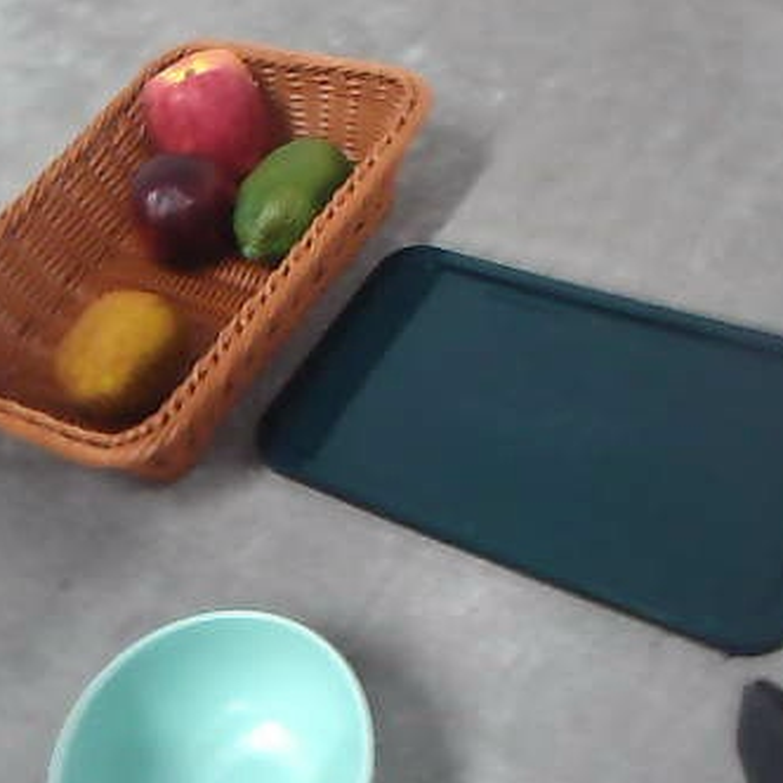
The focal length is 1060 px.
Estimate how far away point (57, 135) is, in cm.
73.9
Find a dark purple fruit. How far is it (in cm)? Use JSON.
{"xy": [180, 204], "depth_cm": 56.7}
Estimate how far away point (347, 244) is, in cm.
57.7
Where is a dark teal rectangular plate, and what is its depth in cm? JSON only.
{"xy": [586, 437], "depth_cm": 49.2}
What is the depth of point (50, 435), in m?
0.488
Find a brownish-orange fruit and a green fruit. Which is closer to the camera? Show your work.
Brownish-orange fruit: at (123, 350), depth: about 50.2 cm
Green fruit: at (288, 194), depth: about 55.5 cm
Compare the depths: 50.2 < 55.5
Closer: brownish-orange fruit
